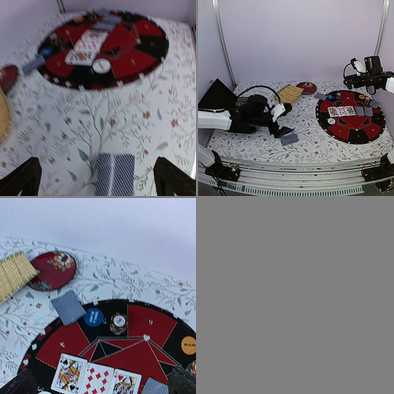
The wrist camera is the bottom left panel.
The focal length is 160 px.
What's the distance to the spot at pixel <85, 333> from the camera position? approximately 36.6 centimetres
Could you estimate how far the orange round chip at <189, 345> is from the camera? approximately 34.5 centimetres
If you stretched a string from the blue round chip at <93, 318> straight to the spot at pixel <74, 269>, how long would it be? approximately 15.5 centimetres
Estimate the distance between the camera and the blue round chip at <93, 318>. approximately 38.3 centimetres
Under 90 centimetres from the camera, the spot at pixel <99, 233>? yes
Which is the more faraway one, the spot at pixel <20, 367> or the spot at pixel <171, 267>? the spot at pixel <171, 267>
